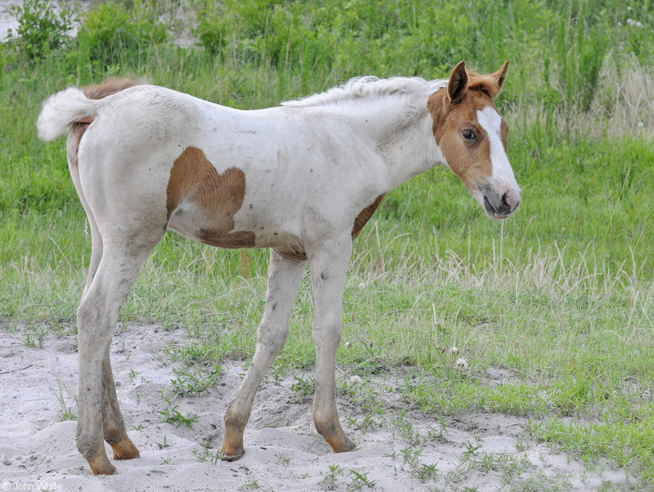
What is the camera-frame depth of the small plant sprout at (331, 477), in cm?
744.9
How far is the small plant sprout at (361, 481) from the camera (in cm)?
738.7
